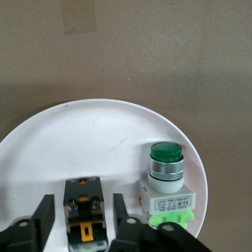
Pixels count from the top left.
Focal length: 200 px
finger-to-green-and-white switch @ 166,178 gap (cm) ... 6.8
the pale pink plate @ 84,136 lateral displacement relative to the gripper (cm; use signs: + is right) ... 0.1
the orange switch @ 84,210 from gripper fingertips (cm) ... 1.7
